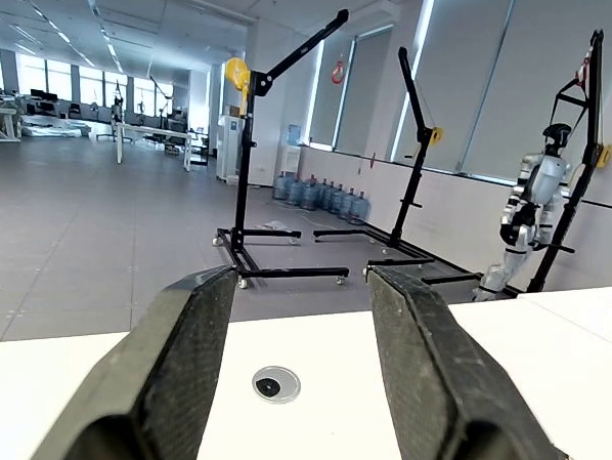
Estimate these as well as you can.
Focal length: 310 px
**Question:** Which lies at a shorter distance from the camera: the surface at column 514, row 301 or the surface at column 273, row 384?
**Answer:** Closer: the surface at column 273, row 384

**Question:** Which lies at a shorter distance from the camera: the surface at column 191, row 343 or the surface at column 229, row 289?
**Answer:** Closer: the surface at column 191, row 343

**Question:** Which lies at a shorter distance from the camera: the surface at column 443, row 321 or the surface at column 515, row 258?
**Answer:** Closer: the surface at column 443, row 321

